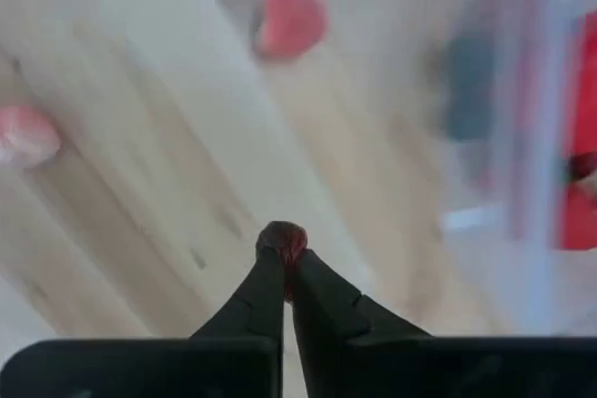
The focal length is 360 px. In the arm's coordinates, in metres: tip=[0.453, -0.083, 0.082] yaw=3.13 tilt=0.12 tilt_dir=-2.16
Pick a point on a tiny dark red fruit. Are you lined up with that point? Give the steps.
Tiny dark red fruit: pixel (282, 239)
Where the gripper would land: (259, 191)
Gap right in the picture ≈ -0.001 m
Gap up in the picture ≈ 0.006 m, after correcting for the viewing angle (in raw pixels, the point is below the landing spot)
Picture right, in the arm's axes = (cos(yaw), sin(yaw)) = (cos(3.13), sin(3.13)) = (-1.000, 0.012)
Picture up, in the arm's axes = (-sin(yaw), cos(yaw)) = (-0.012, -1.000)
Move = gap right * picture right + gap up * picture up = -0.001 * (-1.000, 0.012) + 0.006 * (-0.012, -1.000) = (0.001, -0.006) m
Goal = tip + move = (0.453, -0.083) + (0.001, -0.006) = (0.454, -0.089) m
Length of the move = sqrt(0.001^2 + (-0.006)^2) = 0.006 m
Lined up (within 0.02 m)? 0.006 < 0.02, so yes
